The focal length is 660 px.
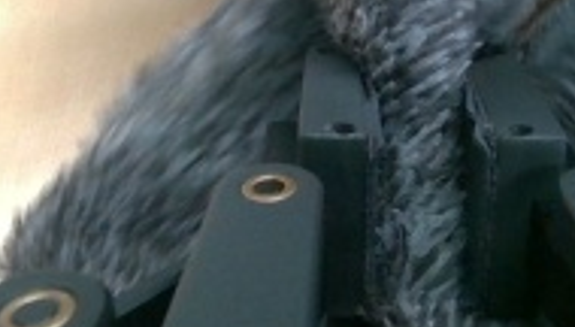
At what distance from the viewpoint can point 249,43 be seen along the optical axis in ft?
0.35

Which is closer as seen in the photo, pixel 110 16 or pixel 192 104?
pixel 192 104

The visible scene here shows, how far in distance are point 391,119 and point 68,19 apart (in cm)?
9.6

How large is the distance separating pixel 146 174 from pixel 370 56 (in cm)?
3.8

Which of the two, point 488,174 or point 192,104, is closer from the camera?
point 488,174

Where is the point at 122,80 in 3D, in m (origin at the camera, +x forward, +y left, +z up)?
(0.154, 0.037, 0.019)

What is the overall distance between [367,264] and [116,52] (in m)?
0.09

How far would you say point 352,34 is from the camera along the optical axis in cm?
9.7

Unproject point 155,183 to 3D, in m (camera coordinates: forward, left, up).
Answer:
(0.103, 0.019, -0.003)

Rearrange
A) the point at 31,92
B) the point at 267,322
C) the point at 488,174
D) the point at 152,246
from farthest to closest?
the point at 31,92 > the point at 152,246 > the point at 488,174 > the point at 267,322

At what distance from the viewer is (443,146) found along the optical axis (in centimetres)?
9.3

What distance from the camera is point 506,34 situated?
0.10 m

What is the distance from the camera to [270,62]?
0.11 m

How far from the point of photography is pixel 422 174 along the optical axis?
0.09 m

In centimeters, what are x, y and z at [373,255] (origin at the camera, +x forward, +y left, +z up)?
(9.0, -1.2, -1.2)

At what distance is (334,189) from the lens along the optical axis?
0.273ft

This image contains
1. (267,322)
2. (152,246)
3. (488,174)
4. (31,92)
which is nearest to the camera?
(267,322)

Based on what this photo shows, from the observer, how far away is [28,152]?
0.14 m

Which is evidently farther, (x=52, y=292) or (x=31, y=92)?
(x=31, y=92)

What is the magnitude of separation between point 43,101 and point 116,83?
0.02 m

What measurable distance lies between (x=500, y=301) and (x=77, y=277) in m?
0.05

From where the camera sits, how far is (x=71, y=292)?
67 mm

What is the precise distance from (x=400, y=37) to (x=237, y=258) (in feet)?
0.15
